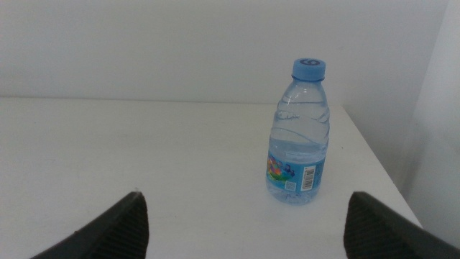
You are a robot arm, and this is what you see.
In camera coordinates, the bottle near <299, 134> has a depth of 13.3 in.
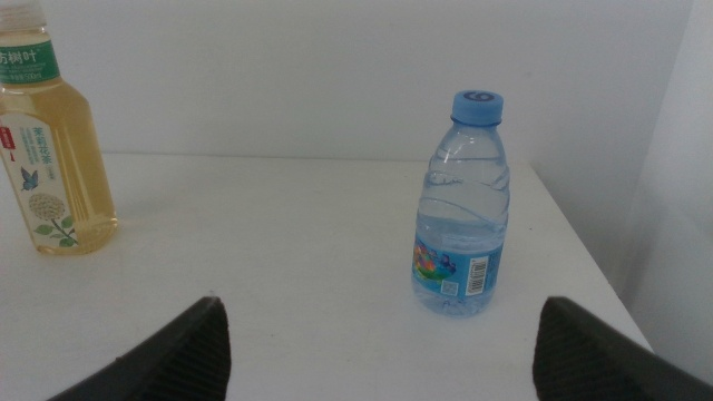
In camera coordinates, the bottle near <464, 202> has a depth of 13.2 in.
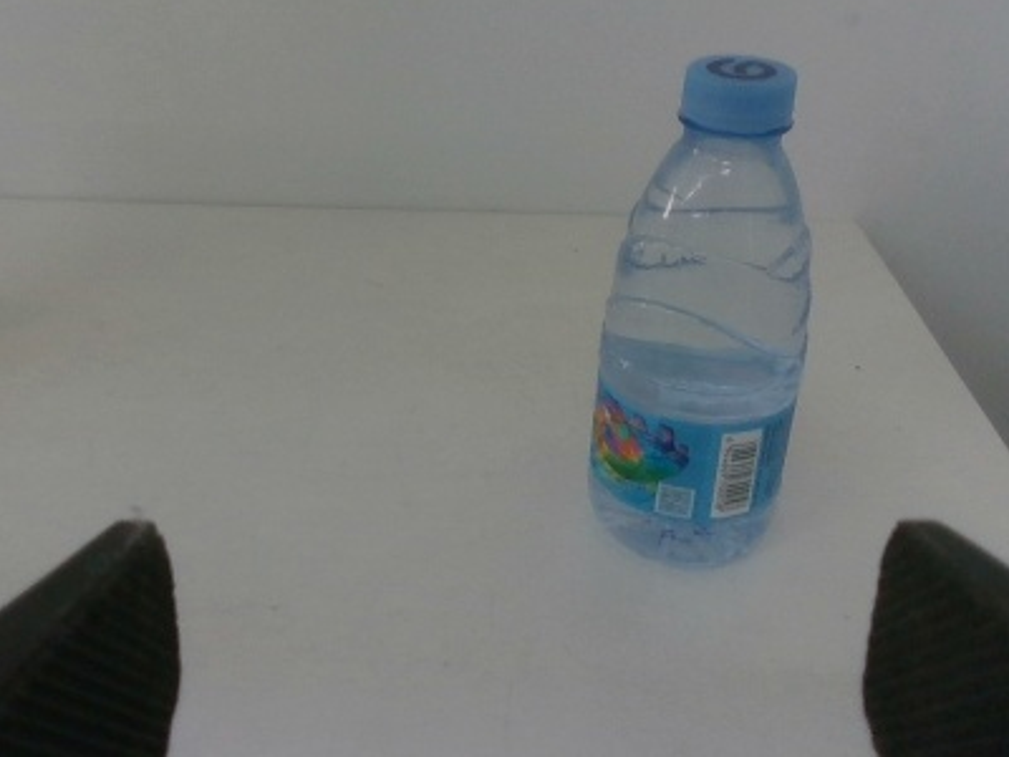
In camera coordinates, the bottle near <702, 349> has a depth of 13.4 in.
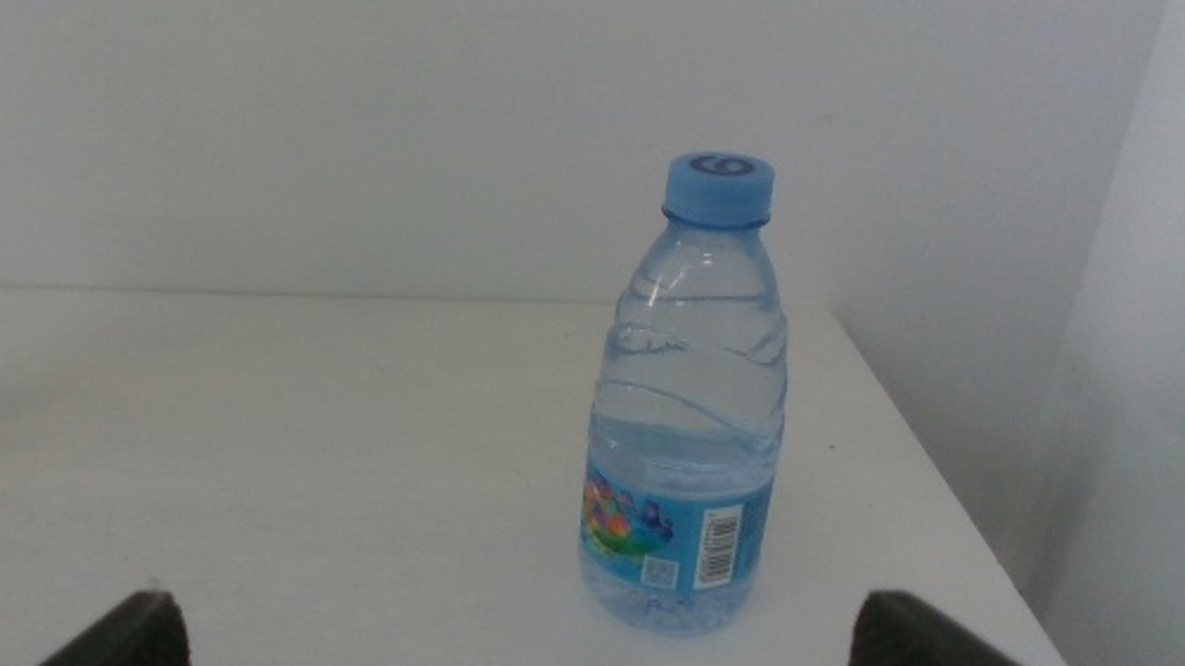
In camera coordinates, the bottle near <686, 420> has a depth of 13.4 in.
